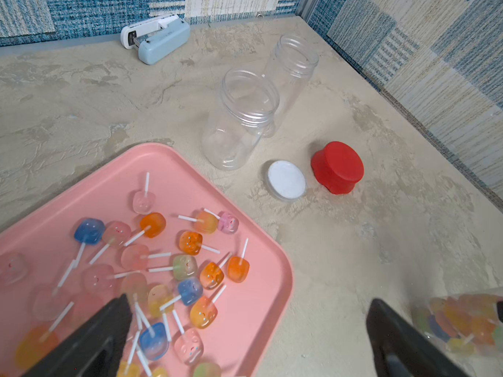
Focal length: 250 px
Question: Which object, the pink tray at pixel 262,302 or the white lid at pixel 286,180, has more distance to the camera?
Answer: The farther one is the white lid.

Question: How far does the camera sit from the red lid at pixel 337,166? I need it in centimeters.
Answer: That's 33.5 cm.

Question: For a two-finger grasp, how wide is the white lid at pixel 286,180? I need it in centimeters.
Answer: My estimate is 5.9 cm.

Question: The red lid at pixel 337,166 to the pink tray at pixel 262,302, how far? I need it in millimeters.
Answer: About 192 mm apart.

